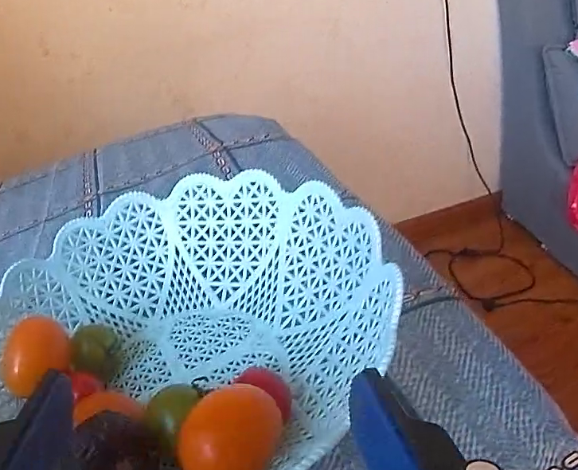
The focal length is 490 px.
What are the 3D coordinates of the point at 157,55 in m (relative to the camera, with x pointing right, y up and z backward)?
(-0.289, 0.414, -1.038)

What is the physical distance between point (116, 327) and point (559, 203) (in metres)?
1.350

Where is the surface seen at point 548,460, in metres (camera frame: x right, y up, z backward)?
(0.114, -0.091, -0.170)

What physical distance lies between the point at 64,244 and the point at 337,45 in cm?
104.8

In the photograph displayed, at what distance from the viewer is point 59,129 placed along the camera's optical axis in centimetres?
103.7

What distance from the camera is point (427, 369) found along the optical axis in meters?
0.223

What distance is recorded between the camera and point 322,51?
1156 mm

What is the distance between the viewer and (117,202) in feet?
0.926

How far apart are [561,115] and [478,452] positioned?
1.260 meters

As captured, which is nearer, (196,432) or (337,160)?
(196,432)

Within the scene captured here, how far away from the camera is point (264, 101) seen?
3.851ft

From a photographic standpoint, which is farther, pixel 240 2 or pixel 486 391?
pixel 240 2

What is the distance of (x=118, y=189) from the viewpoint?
16.73 inches

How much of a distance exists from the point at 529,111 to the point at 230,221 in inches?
51.02

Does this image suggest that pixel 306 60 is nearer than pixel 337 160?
Yes

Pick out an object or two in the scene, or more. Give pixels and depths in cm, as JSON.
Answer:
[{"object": "lacy mint plastic basket", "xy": [212, 240], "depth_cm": 28.6}]

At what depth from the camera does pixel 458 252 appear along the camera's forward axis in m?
1.459

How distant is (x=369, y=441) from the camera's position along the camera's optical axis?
10.0cm
